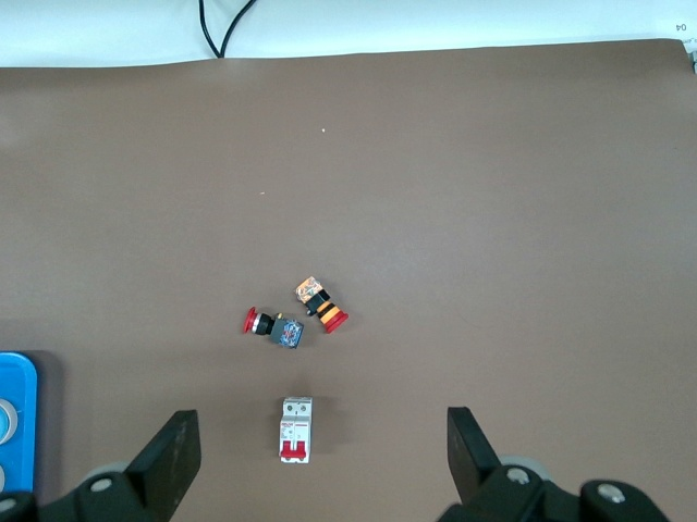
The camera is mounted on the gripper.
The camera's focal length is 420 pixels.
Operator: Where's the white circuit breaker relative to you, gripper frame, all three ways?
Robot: left: 5.4 cm, then down: 18.2 cm, then forward: 34.3 cm
